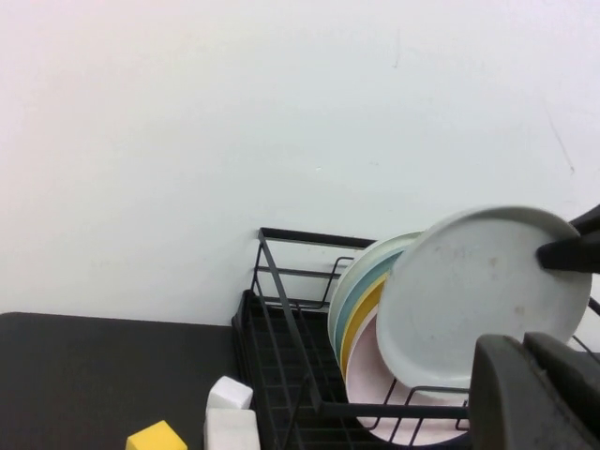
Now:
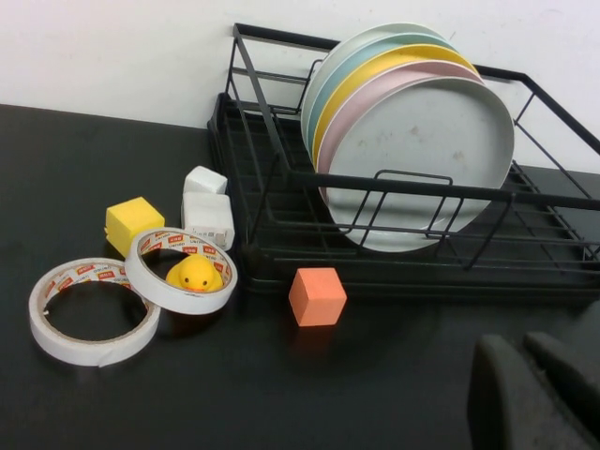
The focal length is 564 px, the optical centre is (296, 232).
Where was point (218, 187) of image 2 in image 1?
[244, 401]
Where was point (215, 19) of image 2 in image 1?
[242, 224]
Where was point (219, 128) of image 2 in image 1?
[244, 329]
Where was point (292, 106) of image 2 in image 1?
[317, 299]
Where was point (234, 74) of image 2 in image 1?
[259, 272]
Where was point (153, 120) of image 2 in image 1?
[178, 319]
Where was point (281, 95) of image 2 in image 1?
[307, 288]
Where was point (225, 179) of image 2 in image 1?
[251, 390]
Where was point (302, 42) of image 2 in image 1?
[326, 241]
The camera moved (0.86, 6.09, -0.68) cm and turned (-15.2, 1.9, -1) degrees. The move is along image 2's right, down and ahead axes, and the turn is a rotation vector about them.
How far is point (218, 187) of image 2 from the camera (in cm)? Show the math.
Match in image 1: (244, 401)
Lens distortion: small
Corrected for the turn = (244, 401) rotated by (15.2, -1.9, 1) degrees = (226, 246)
Parallax in y = 246 − 187 = 59 px
Pixels from centre = 246 − 232 = 14 px
Depth = (focal length × move down − pixels from centre × move ahead) ÷ parallax = (564 × 6.09 − 14 × (-0.68)) ÷ 59 = (3434.76 − (-9.52)) ÷ 59 = 3444.28 ÷ 59 = 58.4 cm
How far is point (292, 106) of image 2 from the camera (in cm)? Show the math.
Match in image 1: (317, 299)
Lens distortion: small
Corrected for the turn = (317, 299) rotated by (15.2, -1.9, 1) degrees = (298, 149)
Parallax in y = 149 − 106 = 43 px
Pixels from centre = 149 − 232 = -83 px
Depth = (focal length × move down − pixels from centre × move ahead) ÷ parallax = (564 × 6.09 − (-83) × (-0.68)) ÷ 43 = (3434.76 − 56.44) ÷ 43 = 3378.32 ÷ 43 = 78.6 cm
